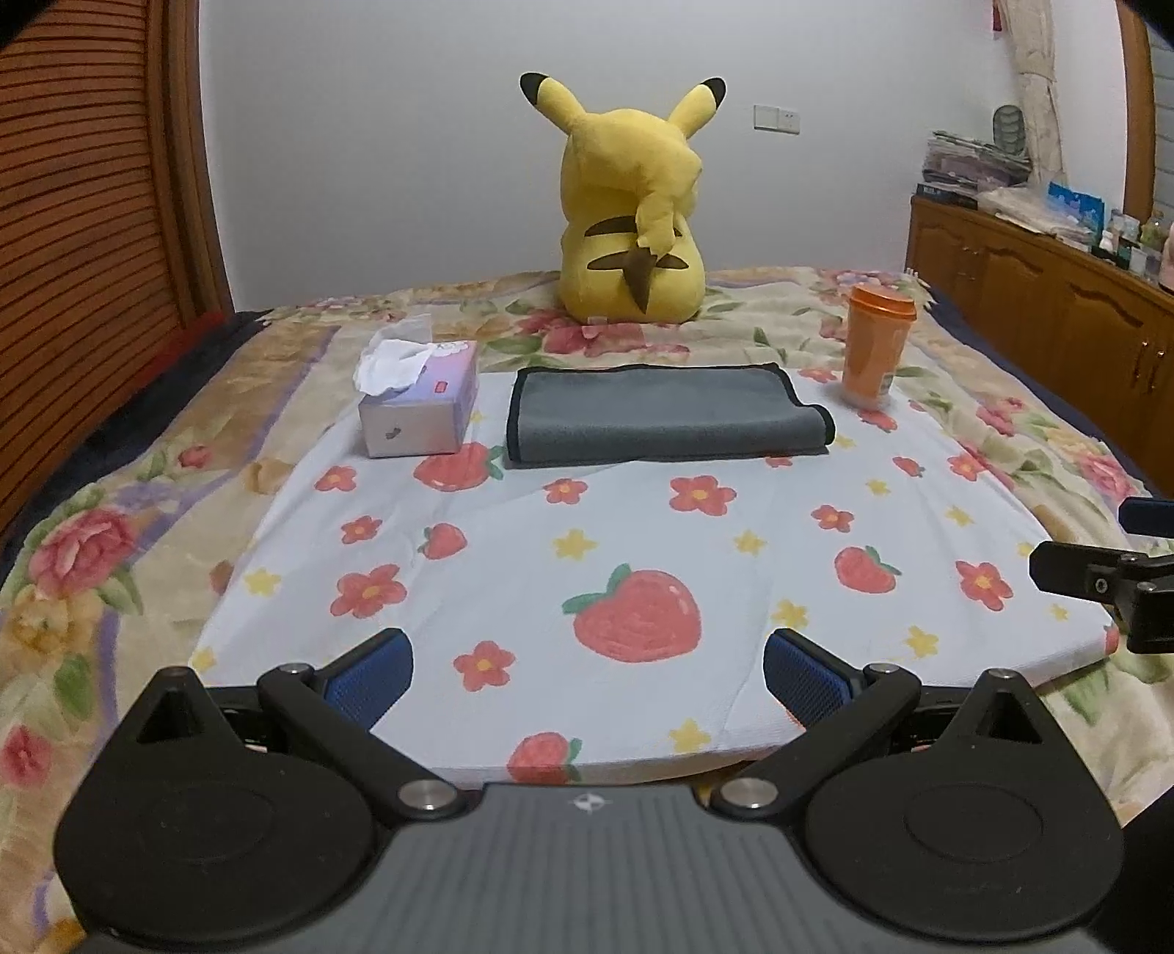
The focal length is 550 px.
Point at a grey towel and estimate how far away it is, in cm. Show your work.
Pixel: (633, 412)
Endpoints: (508, 418), (823, 407)
Apparent size = √((823 − 508)² + (418 − 407)²) = 315 px
Physical size ≈ 29.7 cm
Depth = focal length × physical size ÷ apparent size = 550 × 29.7 ÷ 315 = 51.9 cm
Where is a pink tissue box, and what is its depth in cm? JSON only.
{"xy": [425, 419], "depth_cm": 46.0}
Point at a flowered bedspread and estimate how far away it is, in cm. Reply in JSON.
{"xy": [124, 555], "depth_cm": 33.3}
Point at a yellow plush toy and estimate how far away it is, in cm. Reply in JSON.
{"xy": [629, 164], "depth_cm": 66.0}
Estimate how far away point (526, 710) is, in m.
0.271
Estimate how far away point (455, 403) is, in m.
0.456
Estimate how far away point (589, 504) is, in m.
0.418
